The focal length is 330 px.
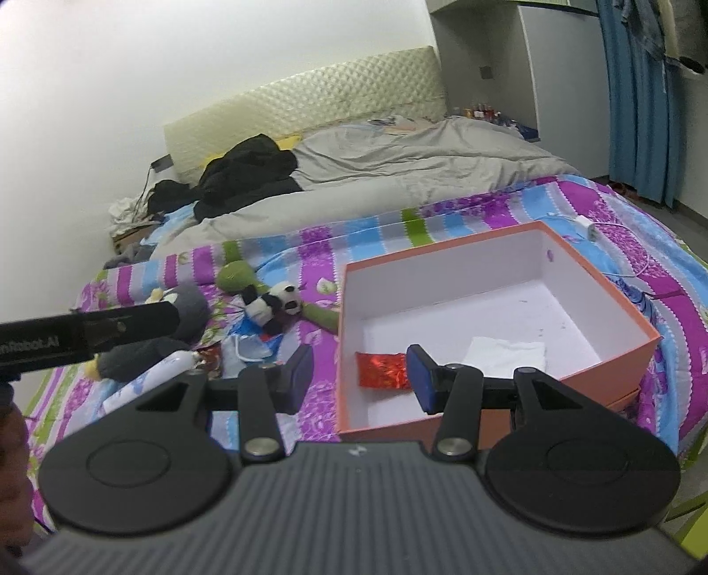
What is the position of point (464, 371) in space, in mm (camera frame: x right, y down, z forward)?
(34, 31, 98)

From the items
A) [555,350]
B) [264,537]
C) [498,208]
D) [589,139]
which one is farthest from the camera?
[589,139]

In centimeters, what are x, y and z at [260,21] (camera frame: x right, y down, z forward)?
(-62.0, -159.7, 153.0)

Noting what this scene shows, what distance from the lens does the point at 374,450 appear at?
0.060m

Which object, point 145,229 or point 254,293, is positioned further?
point 145,229

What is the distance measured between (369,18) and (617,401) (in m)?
2.224

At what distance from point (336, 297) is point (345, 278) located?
15.8 centimetres

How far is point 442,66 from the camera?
1.746 meters

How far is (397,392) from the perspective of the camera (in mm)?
415

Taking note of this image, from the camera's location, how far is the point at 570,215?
652 mm

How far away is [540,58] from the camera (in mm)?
1358

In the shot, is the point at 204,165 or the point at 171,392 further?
the point at 204,165

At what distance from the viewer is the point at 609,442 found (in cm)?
5.0

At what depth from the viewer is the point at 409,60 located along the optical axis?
170.1cm

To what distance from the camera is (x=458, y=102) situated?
73.83 inches

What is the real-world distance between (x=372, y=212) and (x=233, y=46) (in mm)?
1725

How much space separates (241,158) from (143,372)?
86.9 centimetres

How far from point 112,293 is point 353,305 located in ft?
2.776

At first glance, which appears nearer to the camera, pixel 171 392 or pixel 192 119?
pixel 171 392

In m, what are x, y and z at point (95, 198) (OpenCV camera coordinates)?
(-1.617, -0.474, 1.489)

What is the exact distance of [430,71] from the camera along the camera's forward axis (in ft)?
5.724

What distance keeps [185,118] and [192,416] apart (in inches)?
88.61

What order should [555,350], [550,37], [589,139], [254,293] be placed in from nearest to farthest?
[555,350] < [254,293] < [550,37] < [589,139]
